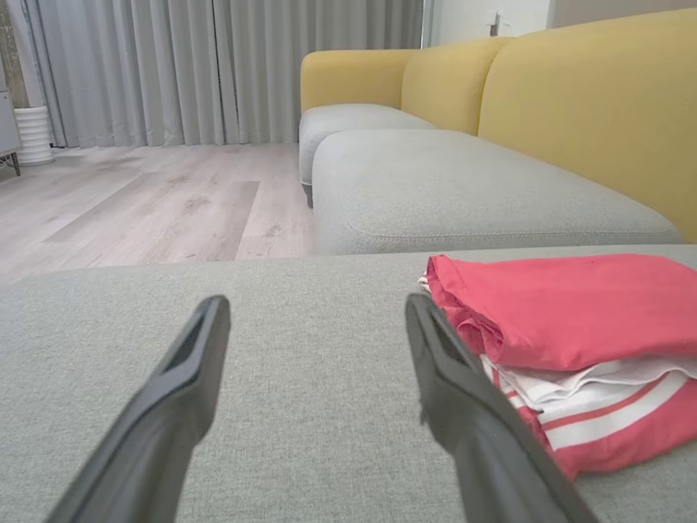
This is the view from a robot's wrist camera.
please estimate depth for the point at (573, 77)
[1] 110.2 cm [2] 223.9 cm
[1] 110.2 cm
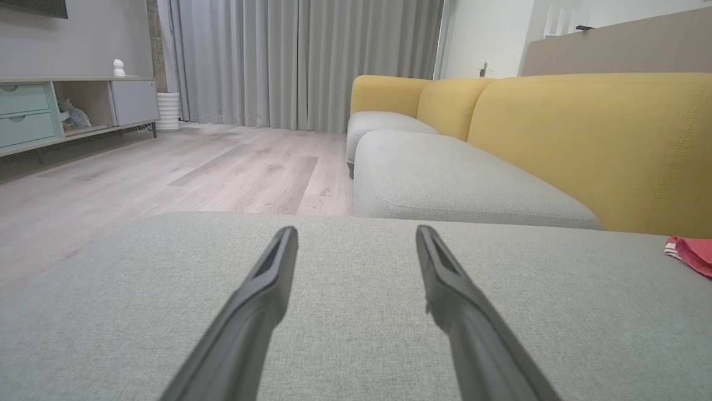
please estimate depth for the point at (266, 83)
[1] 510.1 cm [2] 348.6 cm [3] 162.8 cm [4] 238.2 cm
[2] 348.6 cm
